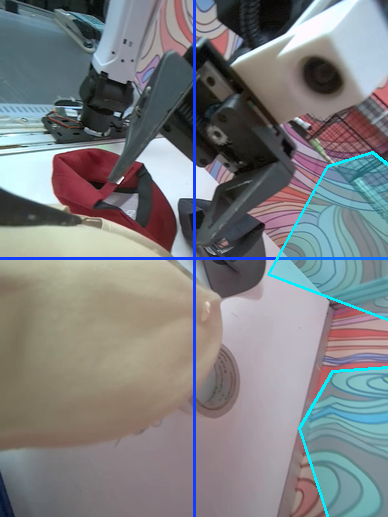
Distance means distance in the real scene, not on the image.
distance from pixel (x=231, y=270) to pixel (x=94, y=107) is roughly 18.1 inches
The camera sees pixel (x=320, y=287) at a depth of 28.9 inches.
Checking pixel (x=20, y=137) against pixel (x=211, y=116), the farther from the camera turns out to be pixel (x=20, y=137).
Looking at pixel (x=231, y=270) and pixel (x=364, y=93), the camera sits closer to pixel (x=364, y=93).
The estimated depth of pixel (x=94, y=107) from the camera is 17.5 inches.
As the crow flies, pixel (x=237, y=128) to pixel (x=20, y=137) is 17.7 inches.
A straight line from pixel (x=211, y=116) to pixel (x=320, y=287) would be 28.0 inches long.
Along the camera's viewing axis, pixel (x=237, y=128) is 6.0 inches out.
